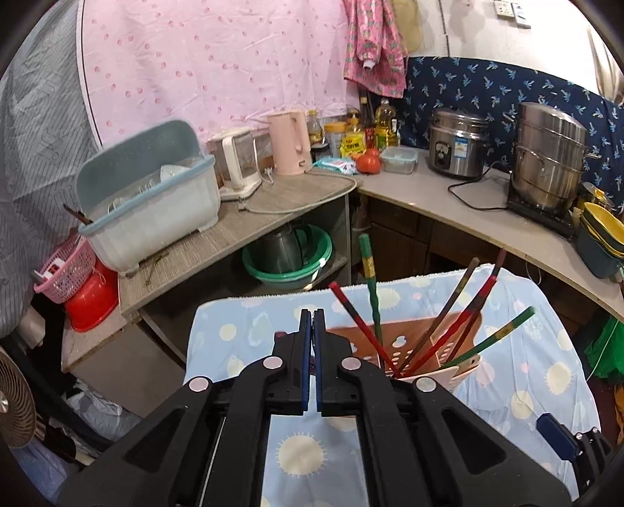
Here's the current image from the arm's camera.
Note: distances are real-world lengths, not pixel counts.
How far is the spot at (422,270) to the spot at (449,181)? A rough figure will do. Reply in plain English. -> 37 cm
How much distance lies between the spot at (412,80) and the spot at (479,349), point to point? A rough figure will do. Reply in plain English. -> I'd say 125 cm.
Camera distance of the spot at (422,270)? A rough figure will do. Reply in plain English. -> The camera is 91 cm from the spot at (422,270).
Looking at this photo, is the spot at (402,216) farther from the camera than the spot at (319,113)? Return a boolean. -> False
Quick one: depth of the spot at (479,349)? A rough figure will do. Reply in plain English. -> Around 16 cm.
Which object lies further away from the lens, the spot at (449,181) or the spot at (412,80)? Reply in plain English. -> The spot at (412,80), I'd say.
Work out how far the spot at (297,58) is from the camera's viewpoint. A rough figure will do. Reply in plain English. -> It's about 79 cm away.
